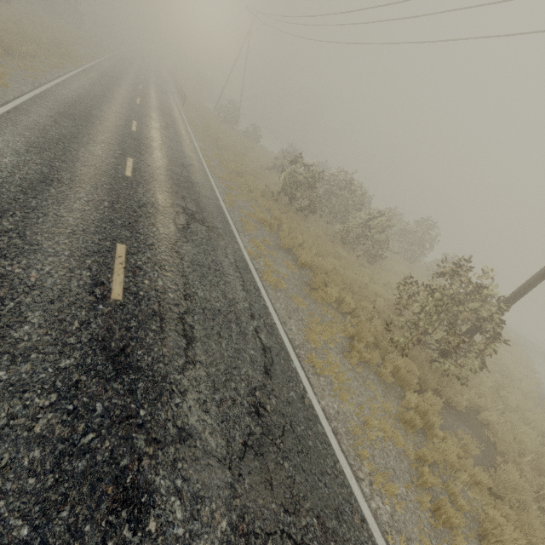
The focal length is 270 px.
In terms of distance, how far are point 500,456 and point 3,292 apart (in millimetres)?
12056

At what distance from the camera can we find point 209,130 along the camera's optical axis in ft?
77.9

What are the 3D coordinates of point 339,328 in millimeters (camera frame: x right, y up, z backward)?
(2049, -1709, -8352)

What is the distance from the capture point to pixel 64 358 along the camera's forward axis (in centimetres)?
367

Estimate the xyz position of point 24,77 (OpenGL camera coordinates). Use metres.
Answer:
(-11.25, 8.86, -12.35)

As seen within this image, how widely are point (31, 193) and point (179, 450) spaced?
6261 mm

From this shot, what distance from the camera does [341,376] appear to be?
6.62m

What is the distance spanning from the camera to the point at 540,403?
1171 centimetres

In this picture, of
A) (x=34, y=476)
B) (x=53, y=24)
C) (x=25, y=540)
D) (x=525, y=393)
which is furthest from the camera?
(x=53, y=24)

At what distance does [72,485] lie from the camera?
2768mm

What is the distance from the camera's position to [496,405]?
9898 millimetres

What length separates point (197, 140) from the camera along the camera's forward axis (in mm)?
19781

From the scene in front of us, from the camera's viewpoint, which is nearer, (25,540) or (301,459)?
(25,540)

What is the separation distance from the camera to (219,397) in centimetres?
436

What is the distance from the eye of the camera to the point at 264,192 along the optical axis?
16641 millimetres

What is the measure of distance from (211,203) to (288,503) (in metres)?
9.64

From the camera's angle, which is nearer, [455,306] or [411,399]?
[411,399]

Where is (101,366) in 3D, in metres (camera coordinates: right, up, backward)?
(-2.39, -1.32, -3.82)

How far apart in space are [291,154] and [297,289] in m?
17.3

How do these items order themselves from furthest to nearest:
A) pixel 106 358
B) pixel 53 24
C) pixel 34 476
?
pixel 53 24, pixel 106 358, pixel 34 476

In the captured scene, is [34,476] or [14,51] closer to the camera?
[34,476]

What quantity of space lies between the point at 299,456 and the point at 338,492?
77 cm

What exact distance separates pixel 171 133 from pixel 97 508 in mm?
18090
